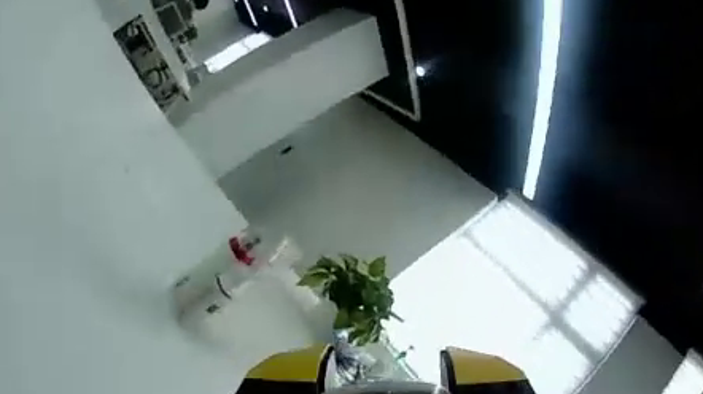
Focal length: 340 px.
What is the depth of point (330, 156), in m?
3.673
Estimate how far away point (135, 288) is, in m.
0.301
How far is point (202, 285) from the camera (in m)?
0.376
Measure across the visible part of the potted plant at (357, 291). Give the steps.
Actual size ≈ 31.7 cm
Opposite edges: (331, 257), (382, 322)
Size in pixels = sqrt((382 - 331)^2 + (322 - 257)^2) = 83 px
